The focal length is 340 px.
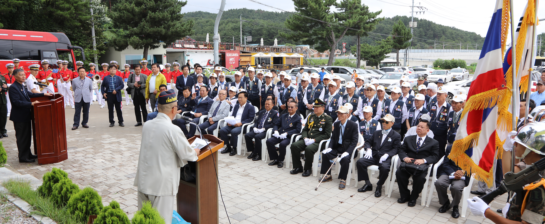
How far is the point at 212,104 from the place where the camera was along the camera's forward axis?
8.96 metres

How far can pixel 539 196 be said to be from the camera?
229 cm

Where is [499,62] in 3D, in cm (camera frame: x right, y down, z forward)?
(233, -51, 345)

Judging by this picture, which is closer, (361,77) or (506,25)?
(506,25)

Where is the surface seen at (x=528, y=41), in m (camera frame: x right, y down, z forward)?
(2.57, -0.71, 3.38)

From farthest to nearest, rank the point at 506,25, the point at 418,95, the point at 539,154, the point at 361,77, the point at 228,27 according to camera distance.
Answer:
the point at 228,27, the point at 361,77, the point at 418,95, the point at 506,25, the point at 539,154

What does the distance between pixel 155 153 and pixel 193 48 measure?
36.4 metres

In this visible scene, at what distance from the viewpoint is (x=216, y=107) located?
876 centimetres

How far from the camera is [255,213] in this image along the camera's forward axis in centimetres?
470

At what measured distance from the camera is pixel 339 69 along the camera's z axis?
2645cm

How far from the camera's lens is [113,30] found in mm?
30078

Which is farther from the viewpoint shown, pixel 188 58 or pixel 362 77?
pixel 188 58

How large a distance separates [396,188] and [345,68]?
2120 cm

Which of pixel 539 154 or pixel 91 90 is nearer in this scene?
pixel 539 154

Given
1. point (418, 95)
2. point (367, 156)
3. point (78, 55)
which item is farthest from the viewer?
point (78, 55)

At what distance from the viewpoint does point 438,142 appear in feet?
18.3

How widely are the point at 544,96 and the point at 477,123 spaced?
19.7 feet

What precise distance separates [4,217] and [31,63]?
48.9 ft

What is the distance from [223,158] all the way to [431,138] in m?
4.34

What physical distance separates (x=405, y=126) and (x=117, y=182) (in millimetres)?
6152

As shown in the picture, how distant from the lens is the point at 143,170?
3266 millimetres

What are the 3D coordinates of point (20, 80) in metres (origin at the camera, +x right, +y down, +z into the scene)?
(-4.92, -0.62, 6.57)

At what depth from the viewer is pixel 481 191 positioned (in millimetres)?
5438
